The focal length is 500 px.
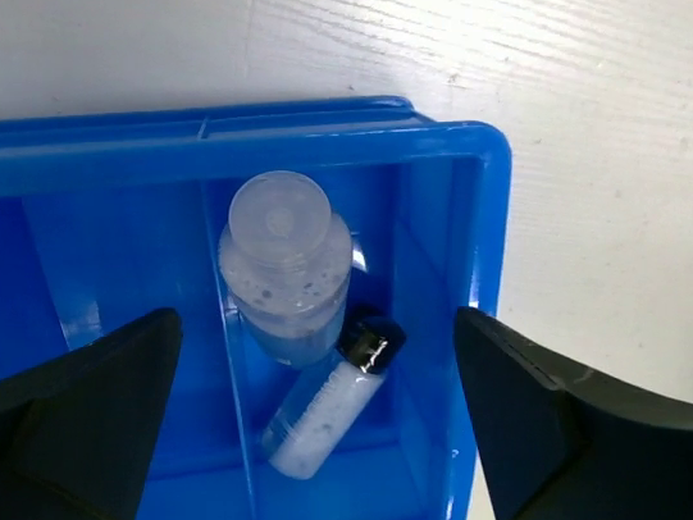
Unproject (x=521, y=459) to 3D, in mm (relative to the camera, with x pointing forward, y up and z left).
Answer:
(96, -38, -34)

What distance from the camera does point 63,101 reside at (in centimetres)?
19.2

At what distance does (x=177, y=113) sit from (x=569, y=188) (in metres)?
0.185

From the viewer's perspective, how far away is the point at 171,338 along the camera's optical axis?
14.3cm

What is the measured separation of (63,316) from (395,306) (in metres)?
0.156

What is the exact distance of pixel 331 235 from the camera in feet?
0.491

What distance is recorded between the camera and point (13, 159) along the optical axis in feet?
0.399

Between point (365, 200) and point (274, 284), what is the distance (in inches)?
3.46

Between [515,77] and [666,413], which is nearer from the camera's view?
[666,413]

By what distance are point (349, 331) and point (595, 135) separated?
14.8 cm

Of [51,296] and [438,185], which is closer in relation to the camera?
[438,185]

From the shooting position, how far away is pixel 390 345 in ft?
0.753

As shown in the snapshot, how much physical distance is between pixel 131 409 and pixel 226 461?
174 mm

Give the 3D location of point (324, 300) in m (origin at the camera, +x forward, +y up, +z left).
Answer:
(0.157, -0.013, 0.007)

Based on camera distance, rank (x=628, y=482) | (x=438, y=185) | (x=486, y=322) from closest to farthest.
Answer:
1. (x=628, y=482)
2. (x=486, y=322)
3. (x=438, y=185)

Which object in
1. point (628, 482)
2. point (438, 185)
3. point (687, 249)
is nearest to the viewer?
point (628, 482)

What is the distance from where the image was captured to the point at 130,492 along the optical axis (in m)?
0.112

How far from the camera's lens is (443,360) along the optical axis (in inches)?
7.47

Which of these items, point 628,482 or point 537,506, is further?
point 537,506

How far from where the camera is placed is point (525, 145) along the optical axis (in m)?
0.234

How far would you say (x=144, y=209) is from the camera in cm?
21.3

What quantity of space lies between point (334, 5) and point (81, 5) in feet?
0.308

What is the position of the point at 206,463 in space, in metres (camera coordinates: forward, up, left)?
(0.269, -0.110, 0.076)
